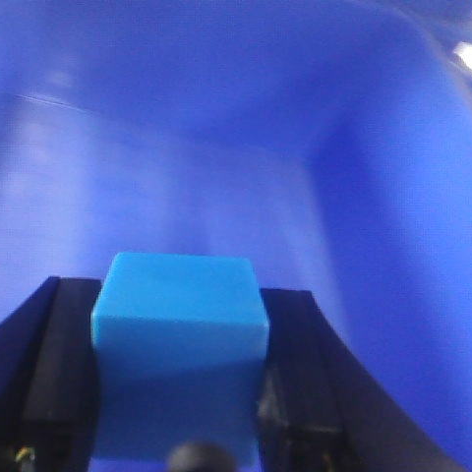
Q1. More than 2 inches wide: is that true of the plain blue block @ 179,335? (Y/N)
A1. N

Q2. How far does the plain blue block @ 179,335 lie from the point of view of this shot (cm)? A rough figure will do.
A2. Approximately 9 centimetres.

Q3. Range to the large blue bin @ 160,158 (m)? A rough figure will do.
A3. 0.44 metres from the camera.

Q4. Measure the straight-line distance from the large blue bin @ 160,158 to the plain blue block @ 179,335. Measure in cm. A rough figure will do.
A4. They're about 36 centimetres apart.

